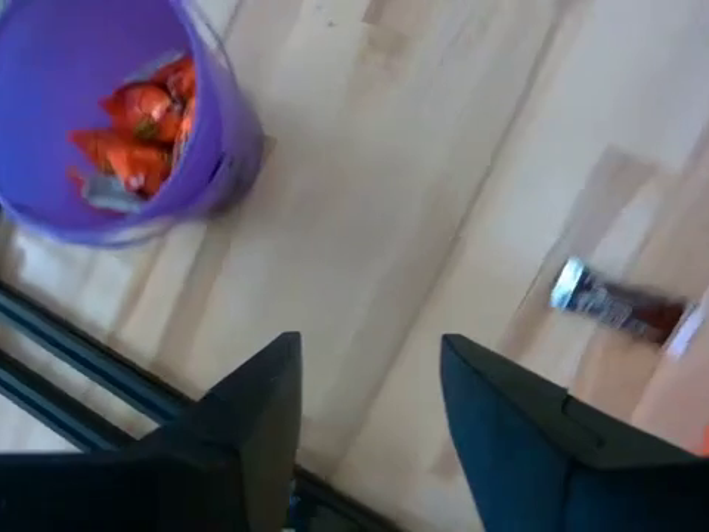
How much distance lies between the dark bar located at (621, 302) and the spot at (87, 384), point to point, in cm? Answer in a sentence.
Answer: The actual distance between the dark bar located at (621, 302) and the spot at (87, 384) is close to 39.0 centimeters.
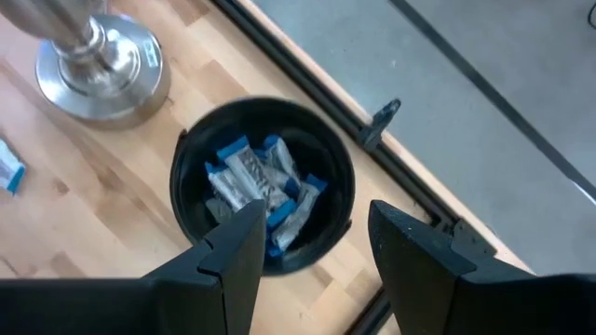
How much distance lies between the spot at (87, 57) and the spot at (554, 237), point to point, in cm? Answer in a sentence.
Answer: The actual distance between the spot at (87, 57) and the spot at (554, 237) is close to 183.8 centimeters.
